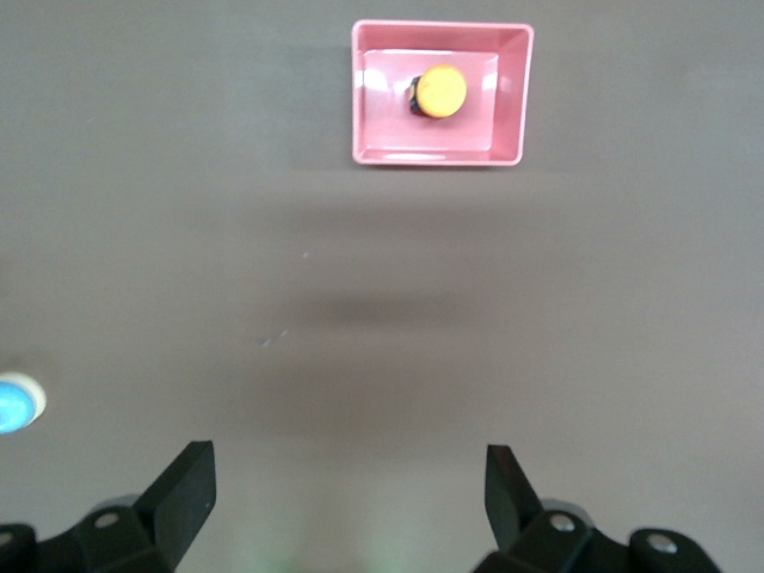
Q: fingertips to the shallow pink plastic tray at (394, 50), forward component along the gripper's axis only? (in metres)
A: 0.291 m
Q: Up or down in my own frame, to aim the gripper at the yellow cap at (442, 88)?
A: up
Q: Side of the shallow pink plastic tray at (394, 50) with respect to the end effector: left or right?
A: right
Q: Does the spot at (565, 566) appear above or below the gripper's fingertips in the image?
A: below
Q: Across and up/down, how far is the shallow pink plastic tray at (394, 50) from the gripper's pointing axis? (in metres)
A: 0.022 m to the right; 0.247 m up
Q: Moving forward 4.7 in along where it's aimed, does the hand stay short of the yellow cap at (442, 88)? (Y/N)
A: Y
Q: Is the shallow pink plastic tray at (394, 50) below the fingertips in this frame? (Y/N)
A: N
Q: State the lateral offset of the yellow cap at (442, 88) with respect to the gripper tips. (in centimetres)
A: 5.8 cm to the right
